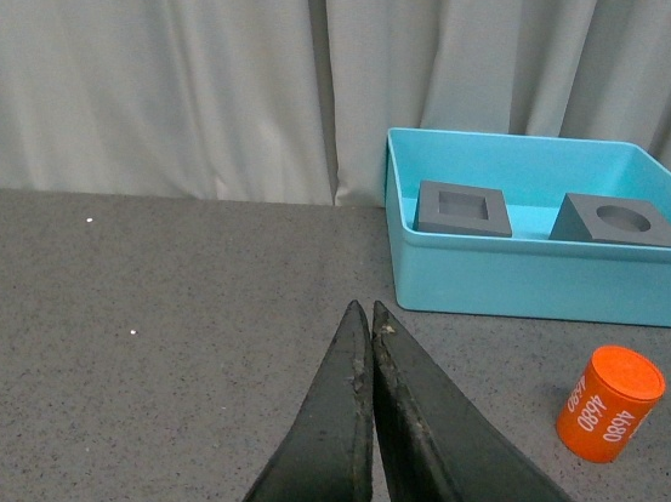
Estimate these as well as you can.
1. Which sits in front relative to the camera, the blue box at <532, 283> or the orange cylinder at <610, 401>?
The orange cylinder.
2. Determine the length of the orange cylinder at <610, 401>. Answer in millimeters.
91 millimeters.
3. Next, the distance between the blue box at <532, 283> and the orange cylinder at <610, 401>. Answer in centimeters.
14.5 centimeters.
